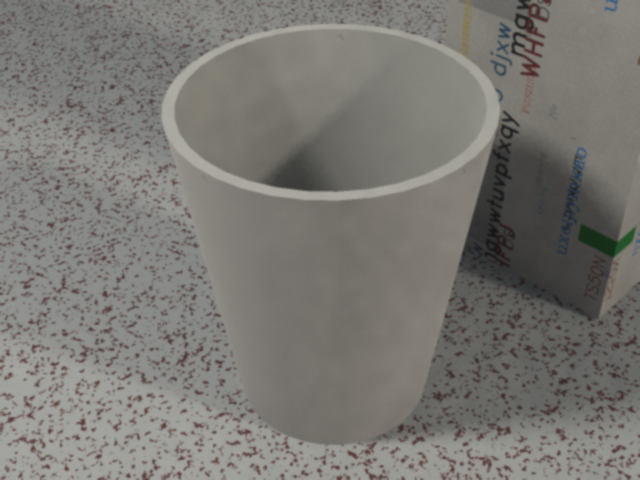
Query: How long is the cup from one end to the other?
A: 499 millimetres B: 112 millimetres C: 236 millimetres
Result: B
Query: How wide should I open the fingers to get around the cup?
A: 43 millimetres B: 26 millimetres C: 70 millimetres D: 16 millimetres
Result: C
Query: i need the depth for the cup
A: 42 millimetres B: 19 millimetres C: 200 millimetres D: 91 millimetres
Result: C
